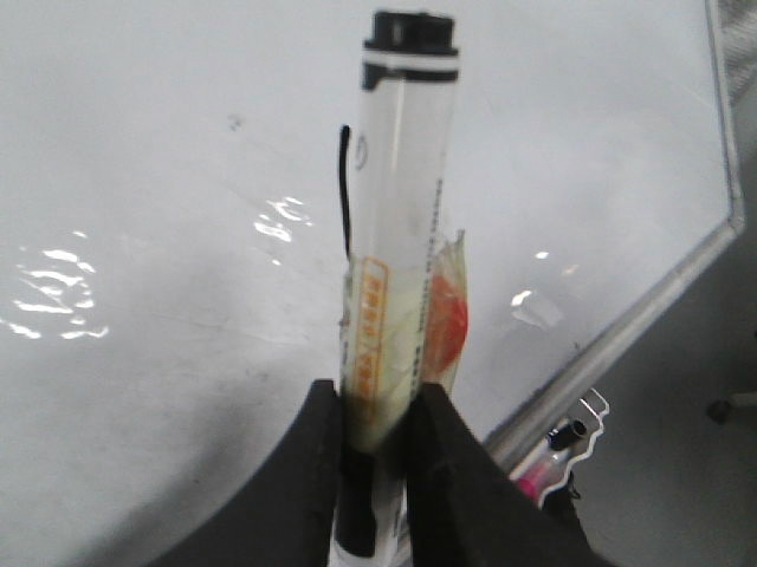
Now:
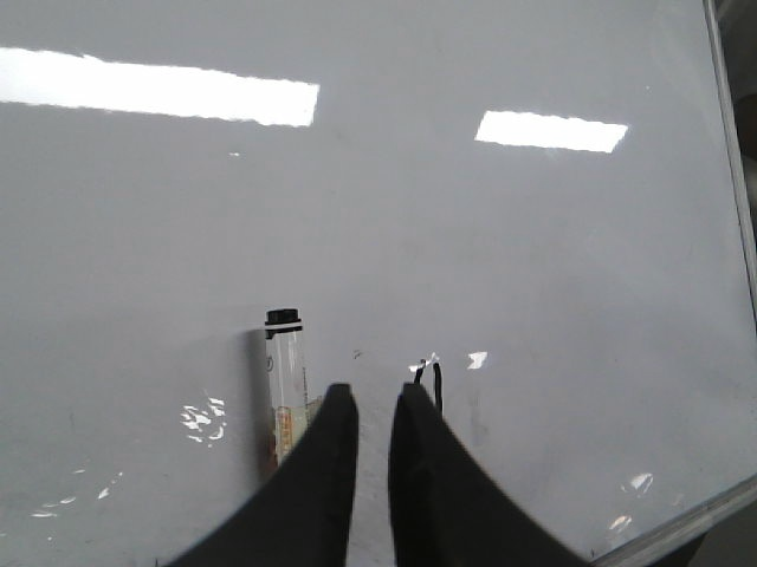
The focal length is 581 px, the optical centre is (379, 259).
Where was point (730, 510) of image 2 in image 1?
[697, 271]
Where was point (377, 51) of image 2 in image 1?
out of view
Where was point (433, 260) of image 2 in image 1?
out of view
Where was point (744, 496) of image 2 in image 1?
[708, 253]
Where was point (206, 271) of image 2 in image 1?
out of view
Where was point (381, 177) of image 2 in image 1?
out of view
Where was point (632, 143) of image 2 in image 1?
out of view
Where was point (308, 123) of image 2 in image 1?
out of view
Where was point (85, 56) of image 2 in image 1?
out of view
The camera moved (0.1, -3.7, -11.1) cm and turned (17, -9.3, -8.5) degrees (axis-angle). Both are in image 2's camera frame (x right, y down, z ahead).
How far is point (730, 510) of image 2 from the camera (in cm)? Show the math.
In image 1: (697, 271)
Lens distortion: small
Corrected for the turn = (697, 271) rotated by (-17, 9.3, 8.5) degrees = (841, 528)
Disparity in x = 841 - 730 = 111 px
Pixels from centre = 841 - 379 = 462 px
Depth = (focal length * move right - pixels from centre * move ahead) / disparity = (581 * 0.1 - 462 * (-11.1)) / 111 = (58.1 - (-5128.2)) / 111 = 5186.3 / 111 = 46.7 cm
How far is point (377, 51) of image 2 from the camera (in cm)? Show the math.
In image 1: out of view, so can't triangulate
Estimated depth ≈ 31.1 cm
